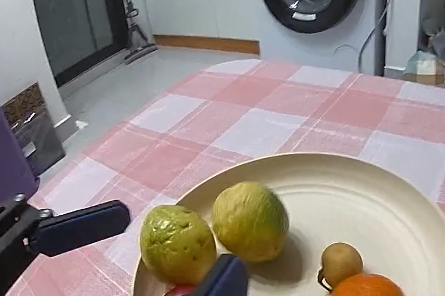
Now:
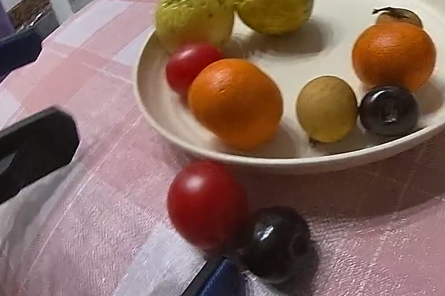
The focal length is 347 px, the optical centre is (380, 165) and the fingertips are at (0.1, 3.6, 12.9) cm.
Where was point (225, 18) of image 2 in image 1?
[208, 254]
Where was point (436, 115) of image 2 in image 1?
out of view
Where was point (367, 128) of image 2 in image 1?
out of view
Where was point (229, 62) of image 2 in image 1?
out of view
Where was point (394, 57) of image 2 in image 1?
out of view
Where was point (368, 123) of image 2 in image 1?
out of view
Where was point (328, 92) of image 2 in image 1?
out of view
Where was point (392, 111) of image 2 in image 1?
out of view
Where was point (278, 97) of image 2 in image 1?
out of view
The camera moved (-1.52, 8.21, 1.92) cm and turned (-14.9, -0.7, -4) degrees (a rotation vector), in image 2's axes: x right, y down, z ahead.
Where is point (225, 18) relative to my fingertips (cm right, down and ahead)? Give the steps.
Same point in image 1: (208, 254)
Lens distortion: too large to triangulate
Depth by eye ≈ 16.8 cm
Right of the camera ≈ -8.8 cm
Down from the camera ≈ -8.3 cm
From the fingertips = (right, down, depth) - fingertips = (-8.8, -8.3, 16.8) - (0.1, 3.6, 12.9) = (-8.9, -11.9, 3.9) cm
Would closing now pinch that exact spot? no
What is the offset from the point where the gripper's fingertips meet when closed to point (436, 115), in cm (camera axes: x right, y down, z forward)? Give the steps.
Same point in image 1: out of view, so can't triangulate
Depth by eye ≈ 16.3 cm
Right of the camera = (x - centre x) * depth / focal length = (436 - 380) * 16.3 / 347 = 2.6 cm
Down from the camera = (y - centre y) * depth / focal length = (115 - 165) * 16.3 / 347 = -2.3 cm
From the fingertips = (right, down, depth) - fingertips = (2.6, -2.3, 16.3) - (0.1, 3.6, 12.9) = (2.5, -5.9, 3.4) cm
Would closing now pinch that exact spot? no
